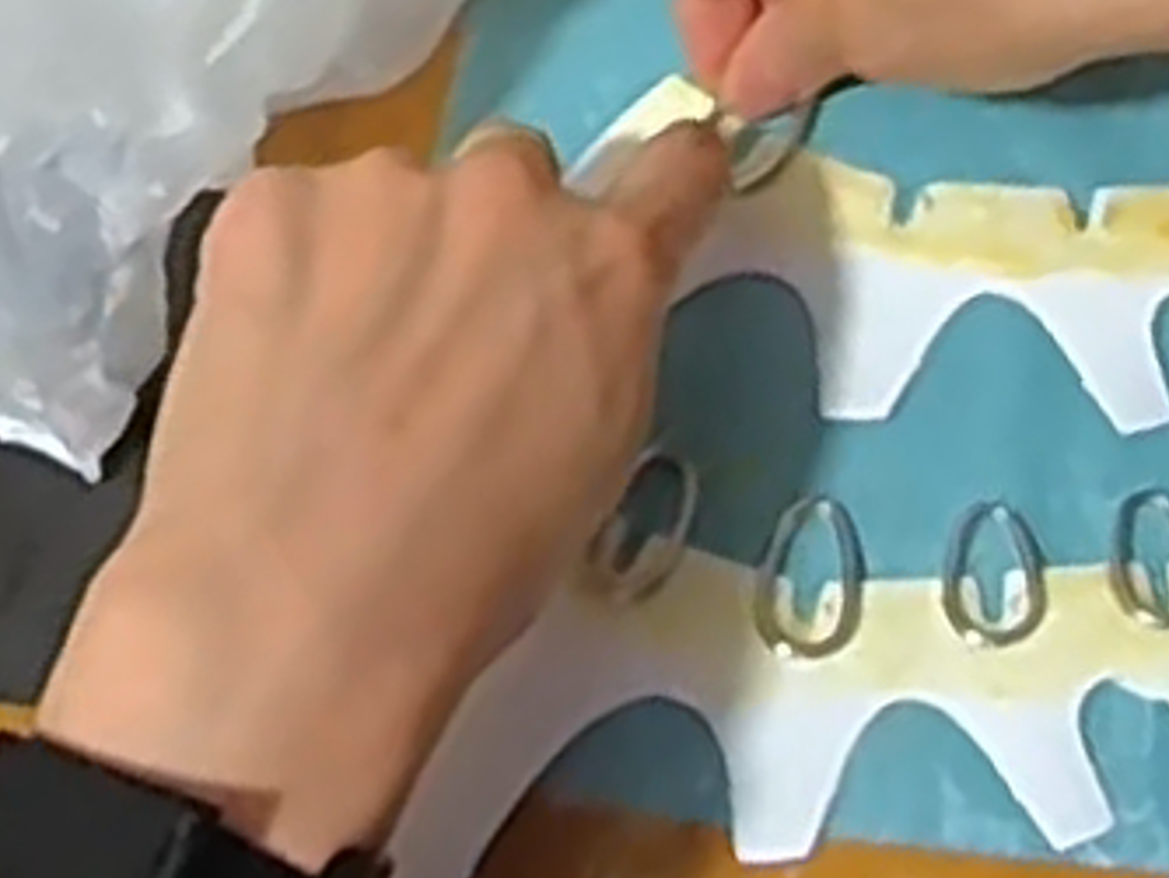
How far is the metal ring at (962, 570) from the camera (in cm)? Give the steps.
Endpoints: (993, 500), (993, 647)
Real size ≈ 2.9 cm
Size in the image = 647 - 500 = 147 px
Focal length ≈ 2130 px
Depth = focal length * real size / size in the image = 2130 * 2.9 / 147 = 42.0 cm
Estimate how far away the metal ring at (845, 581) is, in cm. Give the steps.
Endpoints: (809, 495), (808, 660)
Real size ≈ 3.3 cm
Size in the image = sqrt((809 - 808)^2 + (660 - 495)^2) = 165 px
Depth = focal length * real size / size in the image = 2130 * 3.3 / 165 = 42.6 cm
